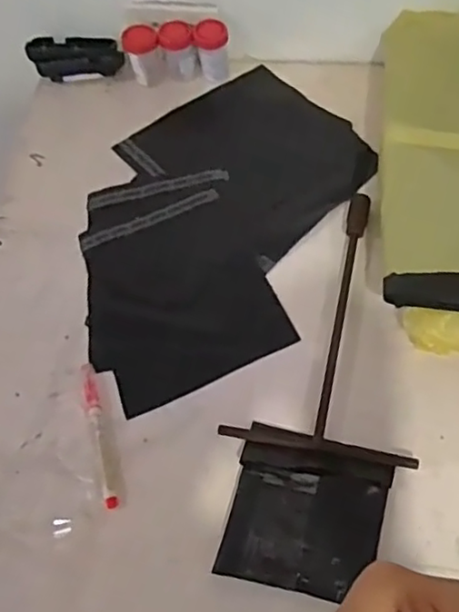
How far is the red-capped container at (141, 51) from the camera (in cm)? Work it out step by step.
Endpoints: (136, 24), (146, 86)
Actual size ~ 8.1 cm
Apparent size = sqrt((146 - 136)**2 + (86 - 24)**2) = 63 px
Focal length ~ 620 px
Depth = focal length * actual size / apparent size = 620 * 8.1 / 63 = 79.7 cm
